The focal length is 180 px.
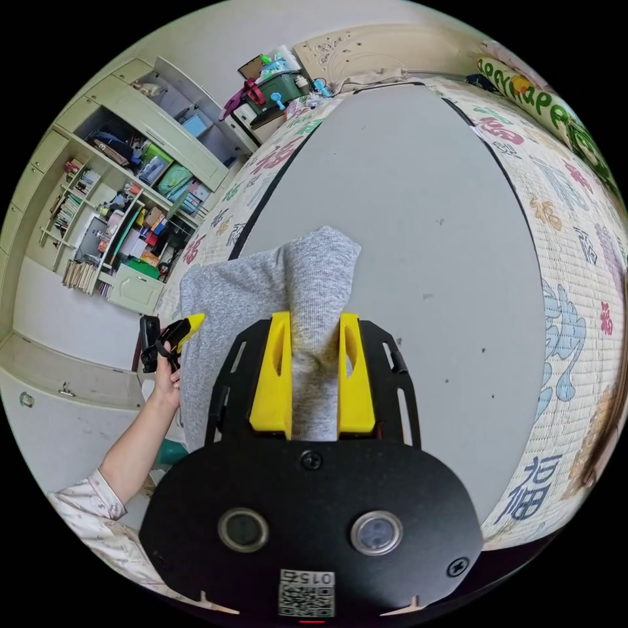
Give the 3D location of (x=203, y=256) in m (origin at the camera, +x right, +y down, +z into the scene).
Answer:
(-0.424, -0.246, 0.607)

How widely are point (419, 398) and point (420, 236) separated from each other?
21.8 centimetres

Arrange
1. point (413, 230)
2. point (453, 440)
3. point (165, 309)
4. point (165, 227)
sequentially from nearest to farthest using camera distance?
point (453, 440) → point (413, 230) → point (165, 309) → point (165, 227)

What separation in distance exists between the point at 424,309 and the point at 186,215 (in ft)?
10.729

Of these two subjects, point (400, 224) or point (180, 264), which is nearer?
point (400, 224)

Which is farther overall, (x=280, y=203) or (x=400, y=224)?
(x=280, y=203)

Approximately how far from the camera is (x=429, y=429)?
0.520 ft

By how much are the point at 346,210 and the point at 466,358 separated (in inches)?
12.22

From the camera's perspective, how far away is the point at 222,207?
0.717 meters

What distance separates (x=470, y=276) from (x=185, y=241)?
320.7cm

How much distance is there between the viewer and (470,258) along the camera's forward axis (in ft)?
0.608

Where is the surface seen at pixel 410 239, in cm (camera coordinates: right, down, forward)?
(14.0, -11.9, 23.4)

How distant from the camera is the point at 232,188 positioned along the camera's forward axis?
77.6 cm

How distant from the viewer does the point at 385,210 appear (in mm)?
268

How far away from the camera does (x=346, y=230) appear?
0.293 meters

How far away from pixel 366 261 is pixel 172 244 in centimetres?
355.3

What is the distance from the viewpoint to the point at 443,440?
0.147 m

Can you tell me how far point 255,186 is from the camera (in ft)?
1.980

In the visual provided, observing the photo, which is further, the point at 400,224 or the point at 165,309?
the point at 165,309

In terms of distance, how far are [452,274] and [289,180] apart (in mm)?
526

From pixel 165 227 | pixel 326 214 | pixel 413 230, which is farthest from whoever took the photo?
pixel 165 227

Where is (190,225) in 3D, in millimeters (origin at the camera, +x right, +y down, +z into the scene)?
(-1927, -1485, 2259)

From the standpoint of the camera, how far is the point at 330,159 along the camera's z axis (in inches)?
16.20
